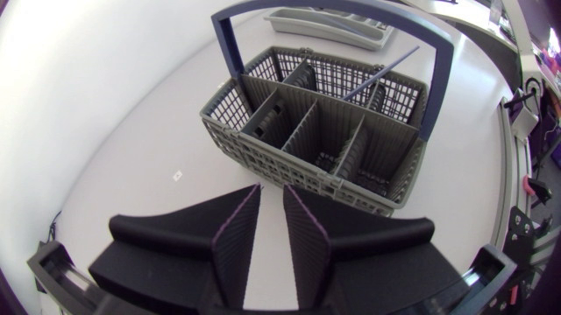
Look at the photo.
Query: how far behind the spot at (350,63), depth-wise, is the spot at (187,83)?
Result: about 281 mm
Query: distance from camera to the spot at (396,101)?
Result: about 207 mm
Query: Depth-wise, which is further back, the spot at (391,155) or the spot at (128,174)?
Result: the spot at (128,174)
